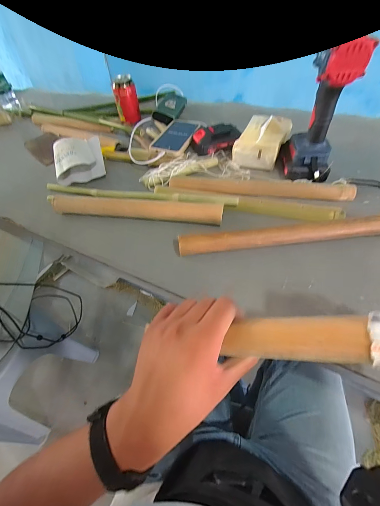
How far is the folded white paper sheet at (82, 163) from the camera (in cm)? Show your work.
Opposite edges: (53, 160), (104, 160)
Real size ≈ 12.0 cm
Apparent size = 104 − 53 = 51 px
Focal length ≈ 240 px
Depth = focal length × real size / apparent size = 240 × 12.0 / 51 = 56.5 cm
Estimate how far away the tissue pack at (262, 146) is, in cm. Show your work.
Opposite edges: (274, 115), (247, 168)
Real size ≈ 13.2 cm
Apparent size = √((274 − 247)² + (168 − 115)²) = 59 px
Depth = focal length × real size / apparent size = 240 × 13.2 / 59 = 53.7 cm
